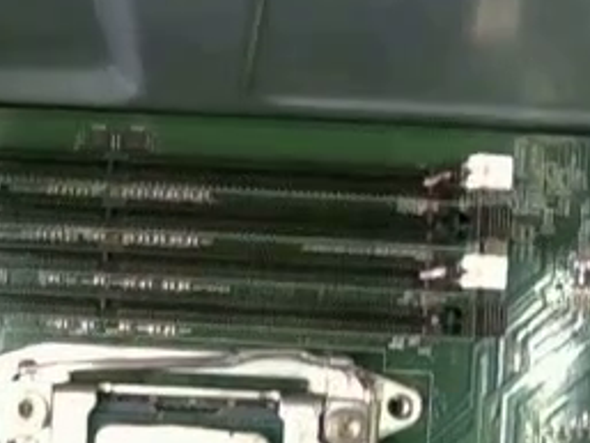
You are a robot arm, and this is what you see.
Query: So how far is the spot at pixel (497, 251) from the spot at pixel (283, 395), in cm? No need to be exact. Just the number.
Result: 5
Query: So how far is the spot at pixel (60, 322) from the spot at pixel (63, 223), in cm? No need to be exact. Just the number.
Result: 2
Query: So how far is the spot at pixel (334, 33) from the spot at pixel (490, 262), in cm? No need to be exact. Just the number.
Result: 6
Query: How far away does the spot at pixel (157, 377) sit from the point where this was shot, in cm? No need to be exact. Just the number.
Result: 20
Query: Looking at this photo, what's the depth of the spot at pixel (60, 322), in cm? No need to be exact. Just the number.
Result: 20
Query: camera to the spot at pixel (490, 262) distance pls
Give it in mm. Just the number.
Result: 193
